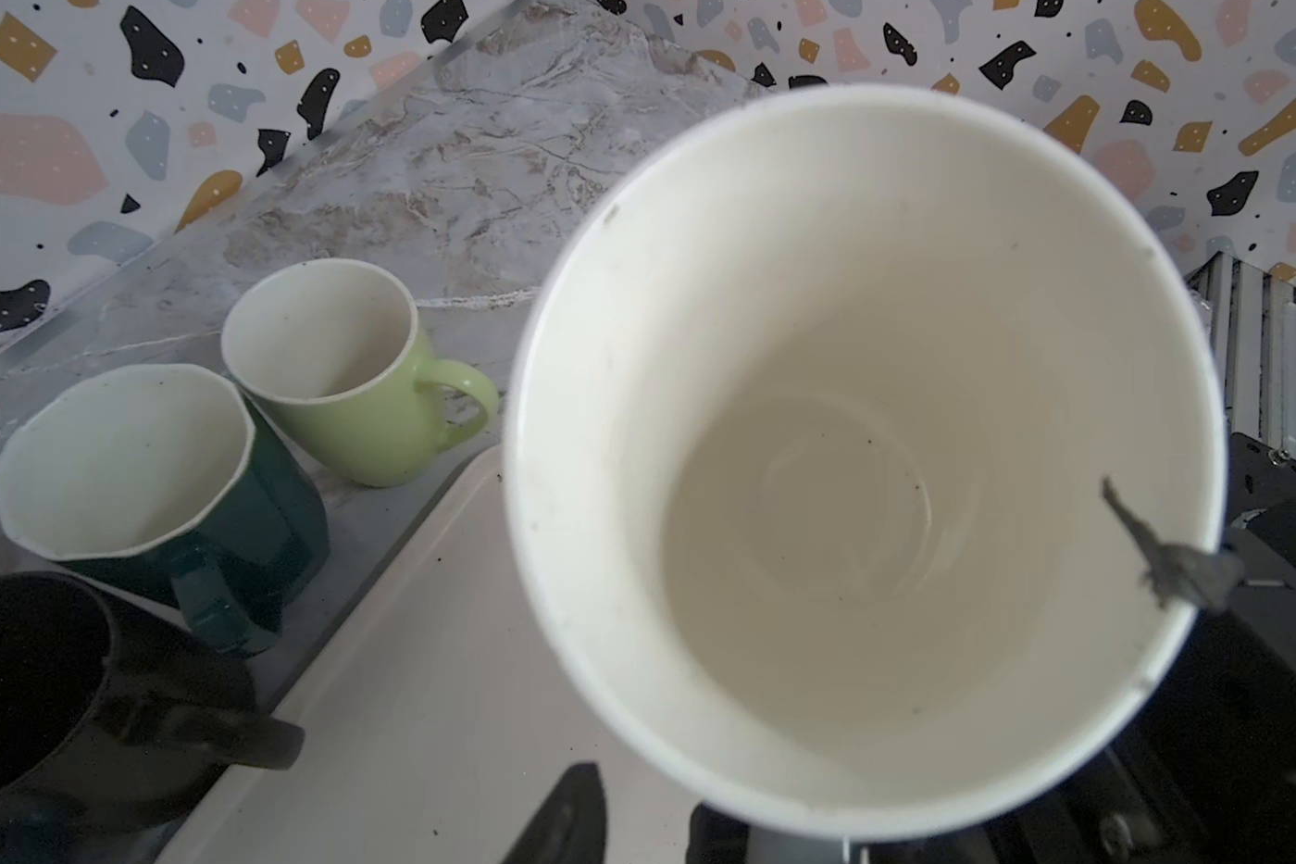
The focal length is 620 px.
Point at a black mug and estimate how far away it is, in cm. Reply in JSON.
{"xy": [42, 704], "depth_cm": 26.2}
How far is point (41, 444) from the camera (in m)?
0.244
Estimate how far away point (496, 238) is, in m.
0.473
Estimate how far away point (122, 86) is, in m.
0.395
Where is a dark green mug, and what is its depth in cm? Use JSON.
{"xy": [147, 483], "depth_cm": 27.8}
